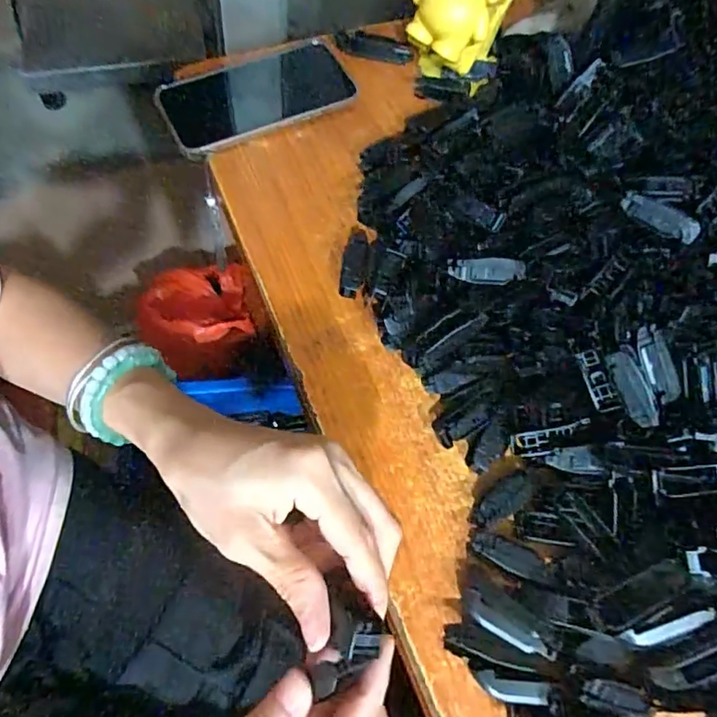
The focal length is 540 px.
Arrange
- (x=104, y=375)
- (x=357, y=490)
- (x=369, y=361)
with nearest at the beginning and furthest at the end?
(x=357, y=490), (x=104, y=375), (x=369, y=361)

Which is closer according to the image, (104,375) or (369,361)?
(104,375)

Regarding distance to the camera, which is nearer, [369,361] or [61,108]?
[369,361]

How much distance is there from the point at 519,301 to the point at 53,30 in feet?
5.044

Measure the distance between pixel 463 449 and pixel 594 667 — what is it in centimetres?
13.1

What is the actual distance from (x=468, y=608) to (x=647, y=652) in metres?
0.090

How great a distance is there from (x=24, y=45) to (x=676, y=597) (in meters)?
1.703

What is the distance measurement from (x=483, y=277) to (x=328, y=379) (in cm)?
12.4

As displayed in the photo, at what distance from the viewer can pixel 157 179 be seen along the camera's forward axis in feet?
3.880

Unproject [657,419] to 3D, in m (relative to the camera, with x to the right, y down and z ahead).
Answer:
(0.177, 0.034, 0.344)

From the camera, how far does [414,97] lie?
0.486 meters

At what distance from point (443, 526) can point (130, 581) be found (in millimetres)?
283

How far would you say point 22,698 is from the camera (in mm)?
394

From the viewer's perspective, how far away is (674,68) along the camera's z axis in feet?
1.350

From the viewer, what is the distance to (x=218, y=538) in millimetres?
239

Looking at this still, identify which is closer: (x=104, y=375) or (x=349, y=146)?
(x=104, y=375)

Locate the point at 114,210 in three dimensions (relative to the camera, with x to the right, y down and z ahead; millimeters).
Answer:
(-578, -353, 1223)

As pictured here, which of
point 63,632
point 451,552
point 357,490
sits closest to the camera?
point 357,490

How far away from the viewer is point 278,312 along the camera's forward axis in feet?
1.283

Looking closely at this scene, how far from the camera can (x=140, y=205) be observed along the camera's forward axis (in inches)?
47.61

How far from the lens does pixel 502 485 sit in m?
0.362

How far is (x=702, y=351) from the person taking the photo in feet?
1.147

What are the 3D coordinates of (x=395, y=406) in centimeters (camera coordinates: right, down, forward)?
(2.4, 3.1, 37.8)
